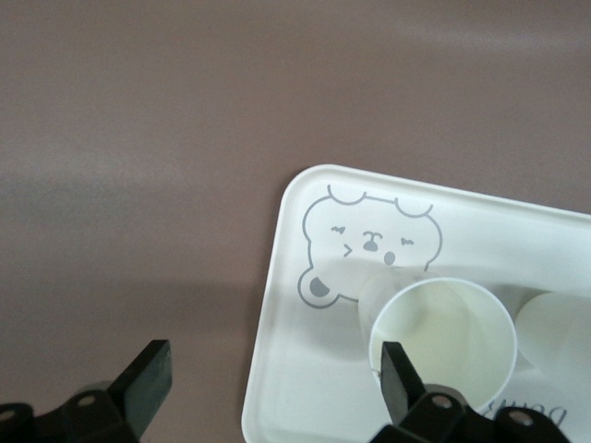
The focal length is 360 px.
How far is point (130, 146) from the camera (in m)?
0.256
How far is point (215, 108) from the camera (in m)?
0.256
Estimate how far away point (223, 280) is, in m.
0.263
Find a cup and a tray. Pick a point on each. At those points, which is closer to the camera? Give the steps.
Cup: at (552, 328), depth ≈ 23.0 cm
Tray: at (349, 221), depth ≈ 26.0 cm
Depths: 23.0 < 26.0
Closer to the camera: cup
